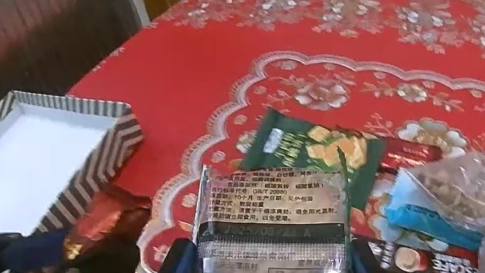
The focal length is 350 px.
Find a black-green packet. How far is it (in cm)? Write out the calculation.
Pixel: (286, 142)
Edges: (256, 134), (375, 175)
Apparent size = √((375 - 256)² + (175 - 134)²) = 126 px
Real size ≈ 9.4 cm
Depth = focal length × real size / apparent size = 350 × 9.4 / 126 = 26.1 cm
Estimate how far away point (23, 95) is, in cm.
34.1
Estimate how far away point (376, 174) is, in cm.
24.6
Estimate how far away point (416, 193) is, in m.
0.21
